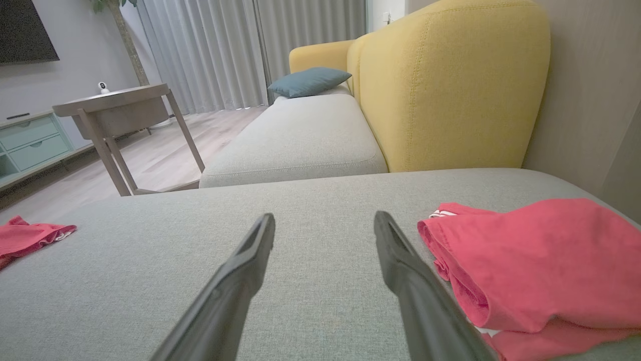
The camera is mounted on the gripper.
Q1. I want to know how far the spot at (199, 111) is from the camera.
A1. about 382.0 centimetres

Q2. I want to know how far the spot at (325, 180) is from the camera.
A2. about 50.5 centimetres

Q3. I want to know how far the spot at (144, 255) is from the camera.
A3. about 34.3 centimetres

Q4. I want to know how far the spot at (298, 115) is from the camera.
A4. about 107.4 centimetres

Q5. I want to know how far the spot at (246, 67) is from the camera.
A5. about 347.6 centimetres

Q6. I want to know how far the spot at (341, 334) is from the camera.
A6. about 22.2 centimetres

